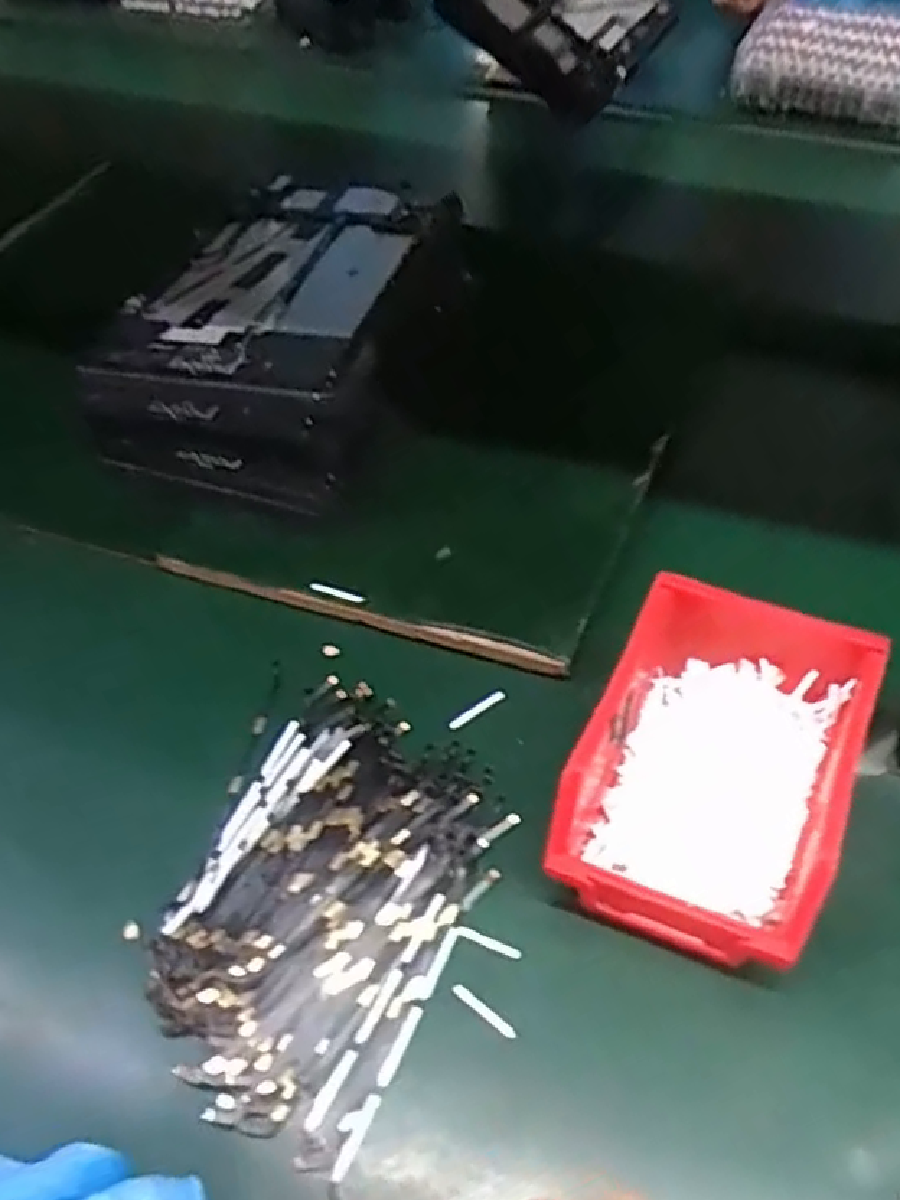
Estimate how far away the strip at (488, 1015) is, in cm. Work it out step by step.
Endpoints: (452, 985), (516, 1039)
True span ≈ 3.4 cm
Span in the image = √((516 - 452)² + (1039 - 985)²) = 84 px
Focal length ≈ 930 px
Depth = focal length × true span / span in the image = 930 × 3.4 / 84 = 37.6 cm
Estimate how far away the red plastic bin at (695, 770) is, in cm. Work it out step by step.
Endpoints: (768, 604), (666, 946)
True span ≈ 15.6 cm
Span in the image = √((768 - 666)² + (946 - 604)²) = 357 px
Depth = focal length × true span / span in the image = 930 × 15.6 / 357 = 40.6 cm
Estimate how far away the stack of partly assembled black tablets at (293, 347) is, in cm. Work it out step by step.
Endpoints: (353, 186), (175, 482)
True span ≈ 21.6 cm
Span in the image = √((353 - 175)² + (482 - 186)²) = 345 px
Depth = focal length × true span / span in the image = 930 × 21.6 / 345 = 58.2 cm
